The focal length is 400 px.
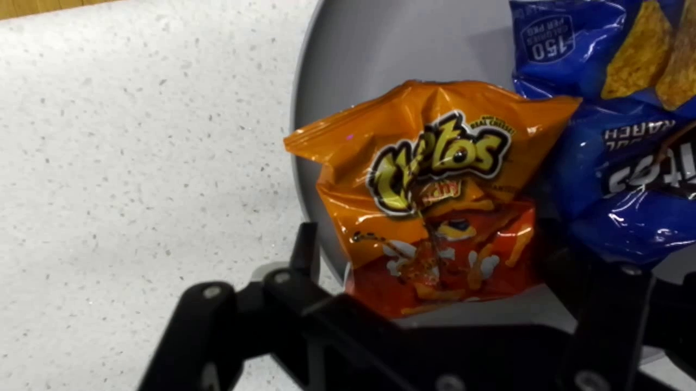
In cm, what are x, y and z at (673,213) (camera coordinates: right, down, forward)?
(13.6, 1.0, 16.8)

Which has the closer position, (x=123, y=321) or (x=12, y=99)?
(x=12, y=99)

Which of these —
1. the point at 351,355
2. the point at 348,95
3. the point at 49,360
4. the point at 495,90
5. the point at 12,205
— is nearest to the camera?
the point at 351,355

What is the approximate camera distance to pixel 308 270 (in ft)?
0.40

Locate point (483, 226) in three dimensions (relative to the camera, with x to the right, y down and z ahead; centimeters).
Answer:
(5.4, 1.5, 16.5)

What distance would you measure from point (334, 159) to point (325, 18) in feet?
0.23

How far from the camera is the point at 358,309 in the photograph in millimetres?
93

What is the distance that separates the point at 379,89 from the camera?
7.72 inches

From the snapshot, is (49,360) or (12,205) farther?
(49,360)

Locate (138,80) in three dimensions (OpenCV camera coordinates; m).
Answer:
(-0.108, -0.056, 0.201)

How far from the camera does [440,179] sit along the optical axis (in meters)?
0.16

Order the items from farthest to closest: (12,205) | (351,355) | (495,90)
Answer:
(12,205), (495,90), (351,355)

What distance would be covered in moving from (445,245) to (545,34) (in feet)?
0.30

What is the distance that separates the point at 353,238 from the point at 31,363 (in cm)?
22.7

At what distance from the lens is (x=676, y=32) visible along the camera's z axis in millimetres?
150

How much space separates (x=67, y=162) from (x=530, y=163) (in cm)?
23.0

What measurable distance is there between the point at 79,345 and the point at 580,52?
12.04 inches

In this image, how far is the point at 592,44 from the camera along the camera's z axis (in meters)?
0.15

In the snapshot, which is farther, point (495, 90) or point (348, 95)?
point (348, 95)

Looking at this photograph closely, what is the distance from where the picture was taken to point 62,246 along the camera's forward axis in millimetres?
225

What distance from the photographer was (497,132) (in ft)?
0.50

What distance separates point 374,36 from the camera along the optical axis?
0.19 metres

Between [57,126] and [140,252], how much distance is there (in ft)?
0.26
